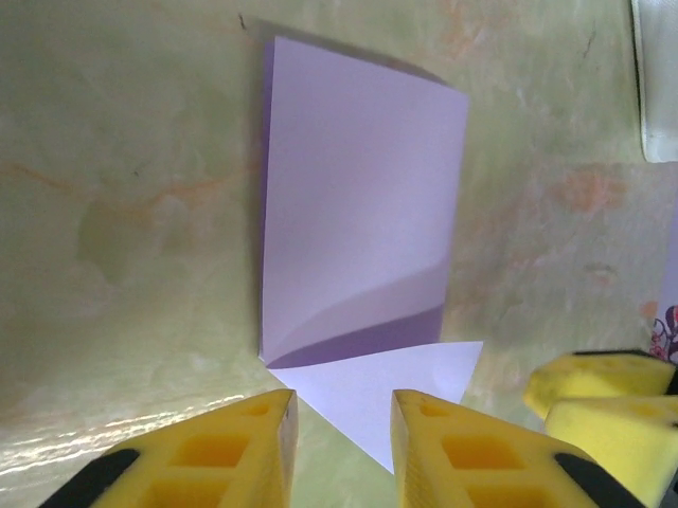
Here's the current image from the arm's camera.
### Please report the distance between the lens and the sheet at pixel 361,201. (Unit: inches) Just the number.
6.4

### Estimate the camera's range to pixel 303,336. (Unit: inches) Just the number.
5.9

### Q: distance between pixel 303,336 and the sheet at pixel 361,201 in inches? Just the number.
2.2

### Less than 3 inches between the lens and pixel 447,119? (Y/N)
N

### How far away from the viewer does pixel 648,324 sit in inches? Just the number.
20.8

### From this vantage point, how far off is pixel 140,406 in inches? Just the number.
4.5

